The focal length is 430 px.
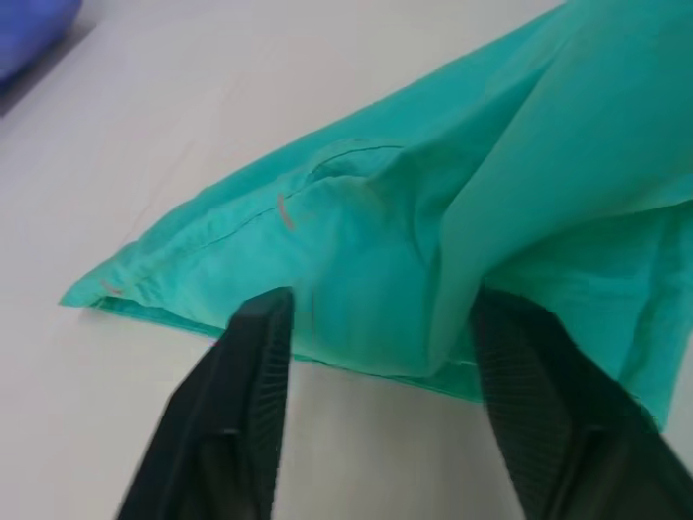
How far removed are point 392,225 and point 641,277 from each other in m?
0.07

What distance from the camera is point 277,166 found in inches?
7.74

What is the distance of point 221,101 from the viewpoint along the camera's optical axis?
0.827ft

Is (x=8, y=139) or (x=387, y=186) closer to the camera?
(x=387, y=186)

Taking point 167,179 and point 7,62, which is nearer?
point 167,179

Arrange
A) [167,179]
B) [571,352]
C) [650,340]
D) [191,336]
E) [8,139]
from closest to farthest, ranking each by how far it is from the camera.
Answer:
[571,352], [650,340], [191,336], [167,179], [8,139]

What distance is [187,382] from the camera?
0.231 feet

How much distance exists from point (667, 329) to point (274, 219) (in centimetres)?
11.6

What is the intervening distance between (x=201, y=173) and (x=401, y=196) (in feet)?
0.44

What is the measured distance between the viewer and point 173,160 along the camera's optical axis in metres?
0.23

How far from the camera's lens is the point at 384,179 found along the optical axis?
0.392 ft

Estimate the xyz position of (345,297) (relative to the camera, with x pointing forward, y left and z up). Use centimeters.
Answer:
(12.3, 0.0, -1.0)

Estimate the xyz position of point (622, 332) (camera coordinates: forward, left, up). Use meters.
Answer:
(0.107, -0.070, -0.018)

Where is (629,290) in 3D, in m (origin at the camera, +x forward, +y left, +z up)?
(0.109, -0.073, -0.007)

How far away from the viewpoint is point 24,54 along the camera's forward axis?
342 mm

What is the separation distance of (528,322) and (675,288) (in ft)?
0.19

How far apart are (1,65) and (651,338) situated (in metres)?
0.45

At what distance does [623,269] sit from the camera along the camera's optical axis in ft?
0.36

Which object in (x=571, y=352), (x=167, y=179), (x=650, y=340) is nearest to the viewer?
(x=571, y=352)

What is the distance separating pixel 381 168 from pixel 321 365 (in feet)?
0.20

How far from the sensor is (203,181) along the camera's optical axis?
0.21 meters

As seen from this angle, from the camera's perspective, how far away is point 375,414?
119 millimetres

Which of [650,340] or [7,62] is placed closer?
[650,340]
